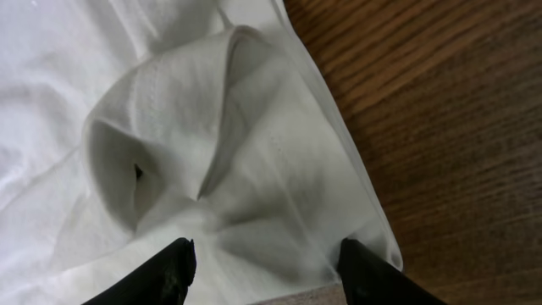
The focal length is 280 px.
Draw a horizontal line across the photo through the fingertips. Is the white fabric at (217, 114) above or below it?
above
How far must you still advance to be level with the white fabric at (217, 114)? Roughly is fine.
3 cm
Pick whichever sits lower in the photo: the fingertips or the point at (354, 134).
the fingertips
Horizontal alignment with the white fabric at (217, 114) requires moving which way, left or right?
left
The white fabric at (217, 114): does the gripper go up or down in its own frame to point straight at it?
up
